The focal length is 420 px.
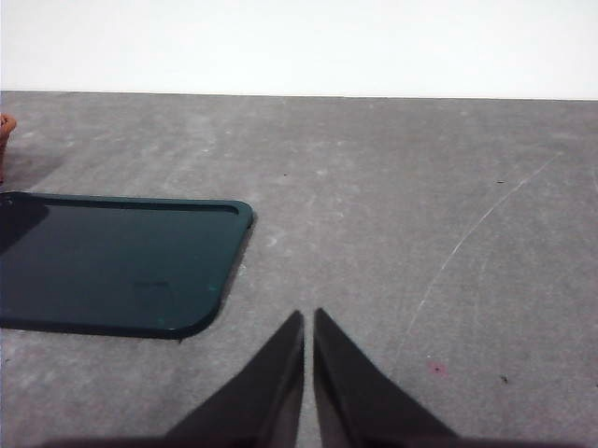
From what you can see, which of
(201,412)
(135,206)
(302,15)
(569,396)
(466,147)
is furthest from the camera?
(302,15)

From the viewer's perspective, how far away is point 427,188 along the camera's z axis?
42.7 cm

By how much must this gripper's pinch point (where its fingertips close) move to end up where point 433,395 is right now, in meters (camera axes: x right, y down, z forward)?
(0.068, 0.065, 0.108)

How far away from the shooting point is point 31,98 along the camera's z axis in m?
0.706

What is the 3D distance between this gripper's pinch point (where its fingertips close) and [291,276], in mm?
194

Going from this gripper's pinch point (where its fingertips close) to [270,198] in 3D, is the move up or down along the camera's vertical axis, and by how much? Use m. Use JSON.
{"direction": "up", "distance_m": 0.054}

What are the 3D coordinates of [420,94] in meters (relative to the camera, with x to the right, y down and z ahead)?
(0.178, -0.201, 0.663)

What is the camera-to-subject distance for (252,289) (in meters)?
0.306

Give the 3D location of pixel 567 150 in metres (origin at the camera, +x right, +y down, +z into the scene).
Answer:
(0.306, -0.084, 0.495)

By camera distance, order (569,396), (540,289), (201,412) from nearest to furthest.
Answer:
(201,412) < (569,396) < (540,289)

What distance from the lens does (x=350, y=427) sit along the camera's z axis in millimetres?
70

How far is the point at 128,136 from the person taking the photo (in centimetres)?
55.8

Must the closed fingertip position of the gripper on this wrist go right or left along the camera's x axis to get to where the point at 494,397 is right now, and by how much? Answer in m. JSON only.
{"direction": "right", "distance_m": 0.101}

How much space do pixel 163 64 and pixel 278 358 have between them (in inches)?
27.63

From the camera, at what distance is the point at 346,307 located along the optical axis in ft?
0.945

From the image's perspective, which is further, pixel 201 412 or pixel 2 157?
pixel 2 157

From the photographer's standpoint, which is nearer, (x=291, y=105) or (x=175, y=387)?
(x=175, y=387)

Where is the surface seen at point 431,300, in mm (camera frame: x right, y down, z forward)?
(87, 54, 293)

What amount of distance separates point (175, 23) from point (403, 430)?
2.337 feet

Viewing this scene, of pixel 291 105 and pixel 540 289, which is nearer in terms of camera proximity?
pixel 540 289

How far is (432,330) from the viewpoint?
0.884 ft

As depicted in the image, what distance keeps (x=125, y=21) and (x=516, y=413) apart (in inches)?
28.35

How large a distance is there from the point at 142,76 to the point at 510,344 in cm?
67.7

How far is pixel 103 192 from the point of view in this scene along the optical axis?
0.432 meters

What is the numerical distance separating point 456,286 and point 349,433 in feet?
0.832

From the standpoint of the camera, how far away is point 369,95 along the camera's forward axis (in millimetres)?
674

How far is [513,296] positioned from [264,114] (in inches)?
17.41
